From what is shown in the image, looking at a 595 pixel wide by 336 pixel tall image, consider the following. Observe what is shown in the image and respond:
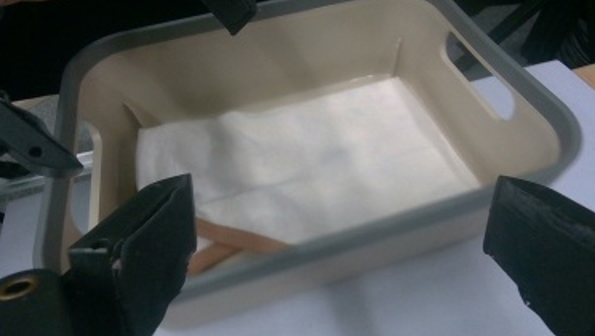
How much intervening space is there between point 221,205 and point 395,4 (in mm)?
210

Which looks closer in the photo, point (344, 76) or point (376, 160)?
point (376, 160)

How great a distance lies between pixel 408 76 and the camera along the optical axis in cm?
31.1

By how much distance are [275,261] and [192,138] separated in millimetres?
178

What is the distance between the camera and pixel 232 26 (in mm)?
161

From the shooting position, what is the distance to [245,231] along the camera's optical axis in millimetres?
240

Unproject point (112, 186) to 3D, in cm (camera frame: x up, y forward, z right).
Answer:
(-1.2, 23.8, -12.5)

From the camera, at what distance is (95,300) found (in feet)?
0.198

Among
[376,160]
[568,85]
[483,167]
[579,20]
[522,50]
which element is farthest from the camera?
[522,50]

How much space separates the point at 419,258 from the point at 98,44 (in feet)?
0.879

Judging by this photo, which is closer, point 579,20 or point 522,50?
point 579,20

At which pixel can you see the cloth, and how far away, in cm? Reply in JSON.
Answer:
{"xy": [311, 157], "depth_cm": 27.9}

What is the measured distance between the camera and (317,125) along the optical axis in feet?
0.982

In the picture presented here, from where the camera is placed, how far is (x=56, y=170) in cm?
15.6

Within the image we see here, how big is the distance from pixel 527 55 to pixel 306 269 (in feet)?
4.374

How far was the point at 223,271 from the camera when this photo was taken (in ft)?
0.477

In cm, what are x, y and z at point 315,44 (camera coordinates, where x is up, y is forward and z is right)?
(10.4, 29.4, 1.6)

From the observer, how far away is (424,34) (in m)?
0.277
